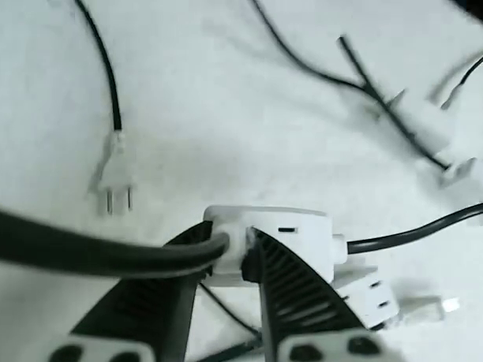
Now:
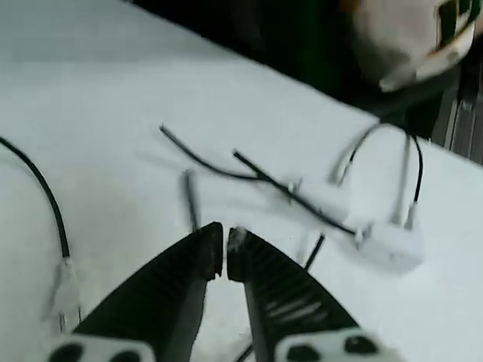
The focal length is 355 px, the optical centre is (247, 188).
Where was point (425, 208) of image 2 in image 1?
out of view
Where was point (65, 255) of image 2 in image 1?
[116, 128]
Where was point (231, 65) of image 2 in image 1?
out of view
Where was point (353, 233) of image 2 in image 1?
[445, 168]
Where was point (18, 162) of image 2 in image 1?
[73, 9]
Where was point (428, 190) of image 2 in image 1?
out of view
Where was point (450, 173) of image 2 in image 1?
out of view
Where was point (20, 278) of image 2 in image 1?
[66, 142]
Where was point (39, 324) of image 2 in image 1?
[85, 196]
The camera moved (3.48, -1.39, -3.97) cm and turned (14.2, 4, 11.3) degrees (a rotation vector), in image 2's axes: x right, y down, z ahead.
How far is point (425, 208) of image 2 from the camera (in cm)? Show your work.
Match in image 1: out of view, so can't triangulate
Depth by eye ≈ 35.0 cm
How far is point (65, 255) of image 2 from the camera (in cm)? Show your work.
Match in image 1: (116, 128)
Lens distortion: small
Corrected for the turn = (116, 128) rotated by (-14.2, -4, -11.3) degrees = (87, 246)
Shift in x = 87 - 65 = 22 px
Pixels from centre = 87 - 247 = -160 px
Depth = (focal length · move right - pixels from centre · move ahead) / shift = (355 · 3.48 - (-160) · (-3.97)) / 22 = (1235.4 - 635.2) / 22 = 600.2 / 22 = 27.3 cm
